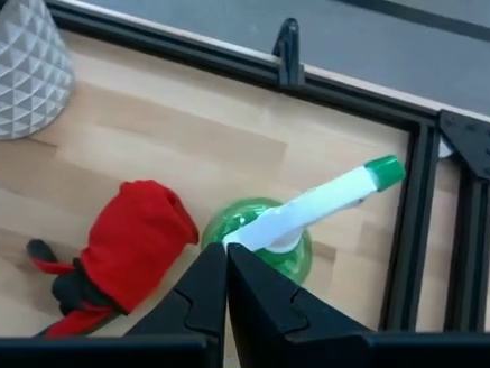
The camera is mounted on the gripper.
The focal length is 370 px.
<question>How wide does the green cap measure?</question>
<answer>1.4 centimetres.</answer>
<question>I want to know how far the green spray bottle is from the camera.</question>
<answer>18.7 centimetres.</answer>
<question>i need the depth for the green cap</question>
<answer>17.3 centimetres.</answer>
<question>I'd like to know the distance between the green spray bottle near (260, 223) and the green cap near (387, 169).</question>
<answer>6.6 centimetres.</answer>
